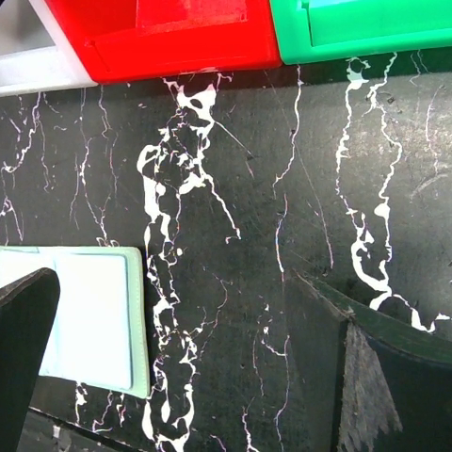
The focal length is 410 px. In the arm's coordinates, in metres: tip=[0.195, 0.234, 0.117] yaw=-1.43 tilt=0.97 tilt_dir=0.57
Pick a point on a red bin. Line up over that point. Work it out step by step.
Red bin: at (137, 38)
Going straight down, the gripper lands at: (265, 256)
Error right in the image ~ -0.054 m
Error up in the image ~ 0.121 m
Image right, in the arm's axes = (cos(yaw), sin(yaw)) = (cos(-1.43), sin(-1.43)) = (0.140, -0.990)
Image up, in the arm's axes = (-sin(yaw), cos(yaw)) = (0.990, 0.140)
Move = error right * image right + error up * image up = -0.054 * (0.140, -0.990) + 0.121 * (0.990, 0.140) = (0.112, 0.070) m
New position = tip + move = (0.195, 0.234) + (0.112, 0.070) = (0.307, 0.304) m
Length of the move = sqrt(0.112**2 + 0.070**2) = 0.132 m
Lined up before the move (within 0.02 m)? 0.132 >= 0.02, so no
